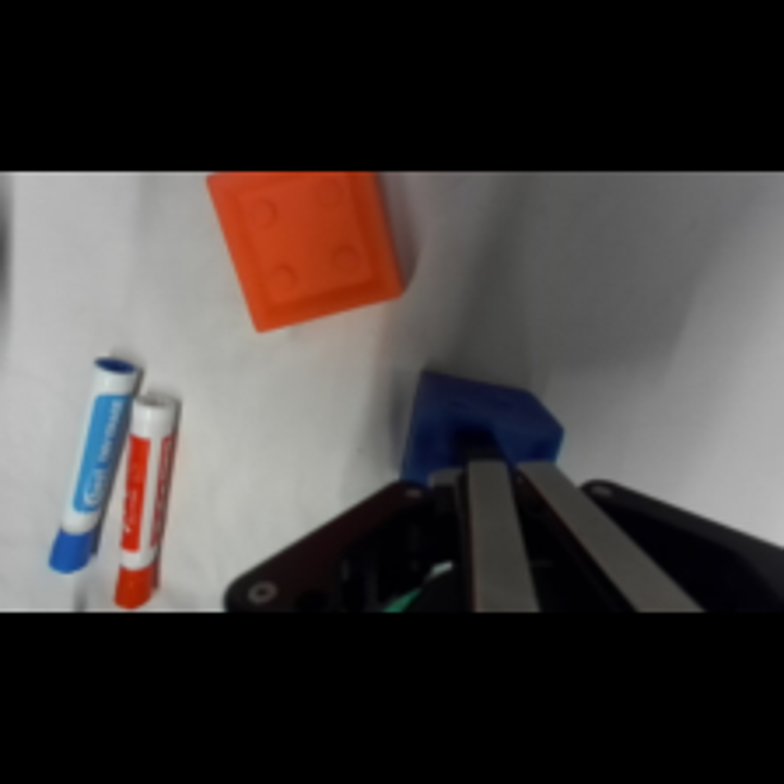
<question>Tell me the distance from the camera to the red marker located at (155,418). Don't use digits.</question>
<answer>twenty centimetres</answer>
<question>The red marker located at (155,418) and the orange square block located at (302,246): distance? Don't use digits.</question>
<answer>twelve centimetres</answer>
